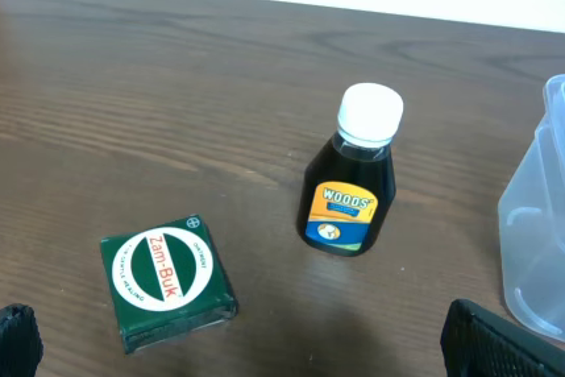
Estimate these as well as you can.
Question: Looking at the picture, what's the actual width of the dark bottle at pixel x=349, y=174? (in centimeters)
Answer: Best guess: 4.5 centimeters.

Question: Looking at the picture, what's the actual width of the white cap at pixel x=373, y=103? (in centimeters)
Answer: Best guess: 3.0 centimeters.

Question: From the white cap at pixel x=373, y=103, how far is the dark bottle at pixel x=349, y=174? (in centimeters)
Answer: Around 4.2 centimeters.

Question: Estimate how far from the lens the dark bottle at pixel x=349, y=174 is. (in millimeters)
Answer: It's about 236 millimeters away.

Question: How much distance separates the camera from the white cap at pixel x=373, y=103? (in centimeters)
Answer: Somewhere near 21.5 centimeters.

